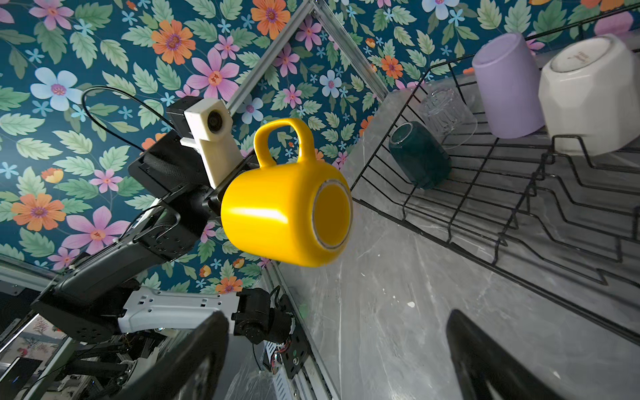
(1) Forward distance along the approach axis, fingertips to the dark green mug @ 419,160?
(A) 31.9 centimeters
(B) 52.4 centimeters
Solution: A
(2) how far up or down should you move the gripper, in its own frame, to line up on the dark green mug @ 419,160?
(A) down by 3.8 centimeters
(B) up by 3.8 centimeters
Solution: A
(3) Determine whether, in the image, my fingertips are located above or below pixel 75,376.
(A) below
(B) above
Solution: B
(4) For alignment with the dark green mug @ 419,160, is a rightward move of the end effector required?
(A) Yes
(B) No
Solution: A
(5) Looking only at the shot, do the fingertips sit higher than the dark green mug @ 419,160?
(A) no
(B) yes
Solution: A
